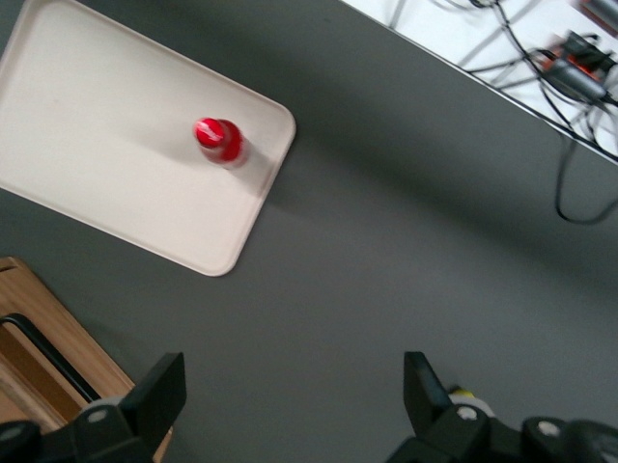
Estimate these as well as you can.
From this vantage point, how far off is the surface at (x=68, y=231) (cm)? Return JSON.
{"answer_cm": 52.2}
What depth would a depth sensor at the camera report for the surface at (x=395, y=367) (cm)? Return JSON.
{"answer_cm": 60.0}
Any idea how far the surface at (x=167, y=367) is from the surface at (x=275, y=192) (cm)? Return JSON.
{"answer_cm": 43.5}
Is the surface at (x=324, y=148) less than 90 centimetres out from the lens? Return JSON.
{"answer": true}
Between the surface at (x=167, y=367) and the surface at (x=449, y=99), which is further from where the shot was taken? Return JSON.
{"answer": "surface at (x=449, y=99)"}
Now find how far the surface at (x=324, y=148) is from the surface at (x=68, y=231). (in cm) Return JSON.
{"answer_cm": 38.5}
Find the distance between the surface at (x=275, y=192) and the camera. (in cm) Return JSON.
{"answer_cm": 54.6}
